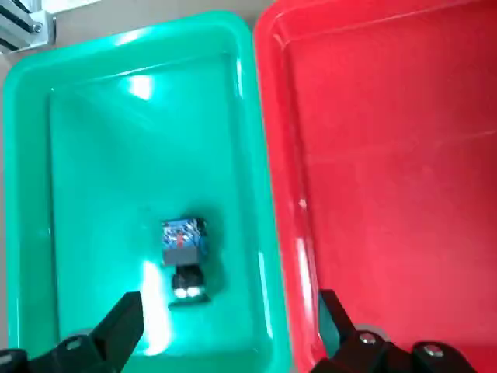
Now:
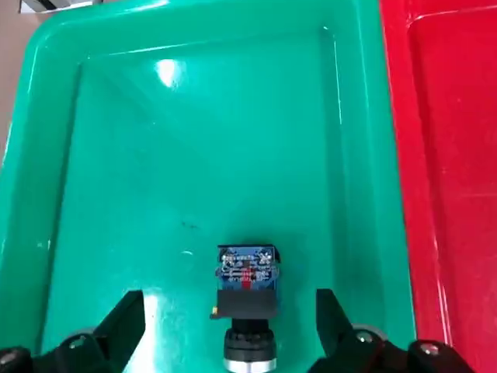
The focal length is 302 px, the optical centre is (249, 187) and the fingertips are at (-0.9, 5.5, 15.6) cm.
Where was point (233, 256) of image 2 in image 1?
[170, 227]
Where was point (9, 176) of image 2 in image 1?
[10, 191]
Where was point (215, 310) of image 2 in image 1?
[163, 262]
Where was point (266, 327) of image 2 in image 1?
[197, 268]
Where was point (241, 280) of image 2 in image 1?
[177, 242]
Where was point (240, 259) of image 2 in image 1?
[175, 229]
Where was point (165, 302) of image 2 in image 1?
[136, 262]
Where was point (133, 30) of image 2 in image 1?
[82, 67]
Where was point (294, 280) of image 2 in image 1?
[216, 235]
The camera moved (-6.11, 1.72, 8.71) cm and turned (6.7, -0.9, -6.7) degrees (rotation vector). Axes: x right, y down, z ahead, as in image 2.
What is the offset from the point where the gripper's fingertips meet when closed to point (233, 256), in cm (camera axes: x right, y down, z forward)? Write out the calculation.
In image 1: (170, 227)
Lens distortion: small
Corrected for the turn = (170, 227) rotated by (-6.7, 0.9, 6.7) degrees = (167, 254)
Shift in x = 167 − 233 = -66 px
Pixels from centre = 167 − 249 = -82 px
Depth = (focal length × move right − pixels from centre × move ahead) / shift = (302 × (-6.11) − (-82) × 8.71) / (-66) = (-1845.22 − (-714.22)) / (-66) = -1131 / (-66) = 17.1 cm
Right of the camera = (x − centre x) × depth / focal length = (233 − 249) × 17.1 / 302 = -0.9 cm
Down from the camera = (y − centre y) × depth / focal length = (256 − 187) × 17.1 / 302 = 3.9 cm
From the fingertips = (right, down, depth) − fingertips = (-0.9, 3.9, 17.1) − (-0.9, 5.5, 15.6) = (0.0, -1.6, 1.5) cm
Between the fingers? no
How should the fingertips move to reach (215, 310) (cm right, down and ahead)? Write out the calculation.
In image 1: (163, 262)
Lens distortion: small
Corrected for the turn = (163, 262) rotated by (-6.7, 0.9, 6.7) degrees = (155, 289)
Shift in x = 155 − 215 = -60 px
Pixels from centre = 155 − 249 = -94 px
Depth = (focal length × move right − pixels from centre × move ahead) / shift = (302 × (-6.11) − (-94) × 8.71) / (-60) = (-1845.22 − (-818.74)) / (-60) = -1026.48 / (-60) = 17.1 cm
Right of the camera = (x − centre x) × depth / focal length = (215 − 249) × 17.1 / 302 = -1.9 cm
Down from the camera = (y − centre y) × depth / focal length = (310 − 187) × 17.1 / 302 = 7.0 cm
From the fingertips = (right, down, depth) − fingertips = (-1.9, 7.0, 17.1) − (-0.9, 5.5, 15.6) = (-1.0, 1.5, 1.5) cm
Between the fingers? maybe
